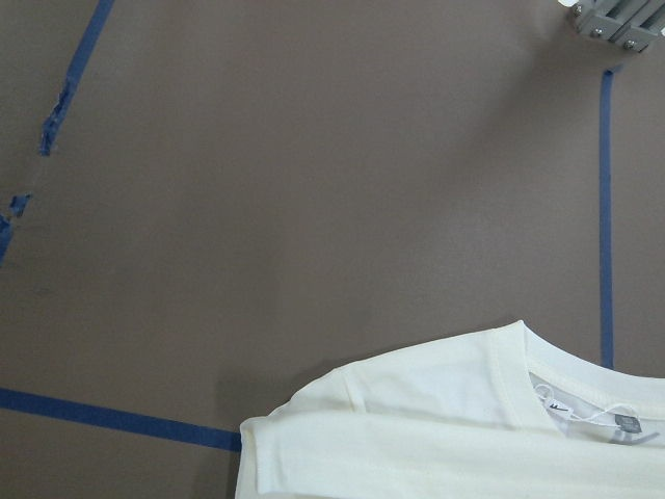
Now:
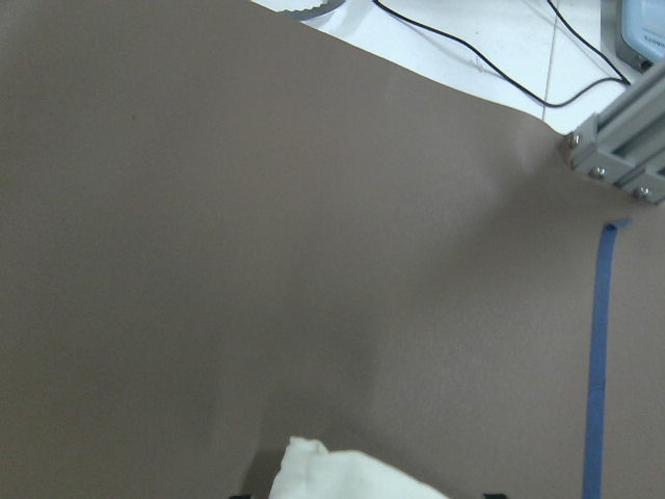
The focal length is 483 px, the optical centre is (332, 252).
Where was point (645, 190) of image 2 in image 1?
[632, 42]
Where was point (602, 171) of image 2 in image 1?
[599, 31]
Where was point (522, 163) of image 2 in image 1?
[540, 32]
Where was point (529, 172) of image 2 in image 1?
[546, 38]
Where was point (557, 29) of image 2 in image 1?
out of view
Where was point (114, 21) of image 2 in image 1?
out of view
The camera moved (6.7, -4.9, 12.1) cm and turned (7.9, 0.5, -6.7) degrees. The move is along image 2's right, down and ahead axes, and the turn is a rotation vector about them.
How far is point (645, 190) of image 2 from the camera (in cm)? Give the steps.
In image 1: (632, 42)
Lens distortion: small
Corrected for the turn = (632, 42) rotated by (-7.9, -0.5, 6.7) degrees = (631, 152)
Parallax in y = 152 - 190 = -38 px
Pixels from centre = 152 - 252 = -100 px
Depth = (focal length × move down - pixels from centre × move ahead) / parallax = (483 × (-4.9) - (-100) × 12.1) / (-38) = (-2366.7 - (-1210)) / (-38) = -1156.7 / (-38) = 30.4 cm
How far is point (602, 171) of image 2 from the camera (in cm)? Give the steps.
In image 1: (599, 31)
Lens distortion: small
Corrected for the turn = (599, 31) rotated by (-7.9, -0.5, 6.7) degrees = (600, 138)
Parallax in y = 138 - 171 = -33 px
Pixels from centre = 138 - 252 = -114 px
Depth = (focal length × move down - pixels from centre × move ahead) / parallax = (483 × (-4.9) - (-114) × 12.1) / (-33) = (-2366.7 - (-1379.4)) / (-33) = -987.3 / (-33) = 29.9 cm
